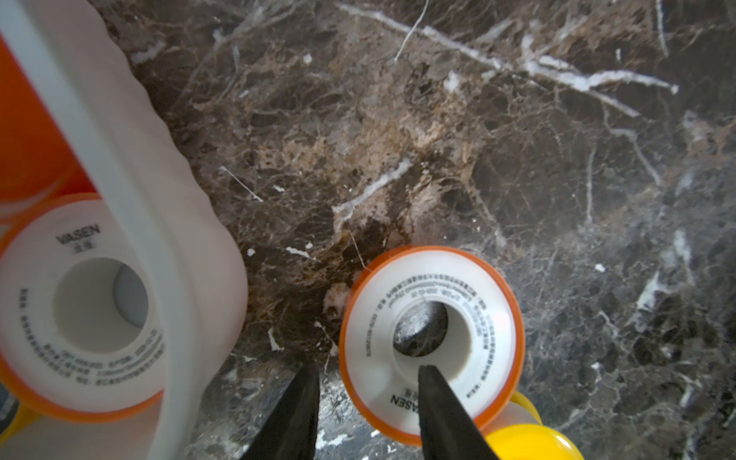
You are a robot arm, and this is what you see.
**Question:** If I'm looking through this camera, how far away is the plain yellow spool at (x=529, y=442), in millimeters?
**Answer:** Around 103 millimeters.

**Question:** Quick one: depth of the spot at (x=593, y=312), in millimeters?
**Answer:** Around 132 millimeters.

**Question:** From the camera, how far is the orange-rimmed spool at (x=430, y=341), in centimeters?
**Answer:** Around 12.6 centimeters.

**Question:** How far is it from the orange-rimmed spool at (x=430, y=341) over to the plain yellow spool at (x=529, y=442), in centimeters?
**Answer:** Around 4.9 centimeters.

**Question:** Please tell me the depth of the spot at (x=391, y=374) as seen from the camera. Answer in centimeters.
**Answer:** Around 10.1 centimeters.

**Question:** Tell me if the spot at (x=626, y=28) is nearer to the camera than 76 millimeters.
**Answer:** No.

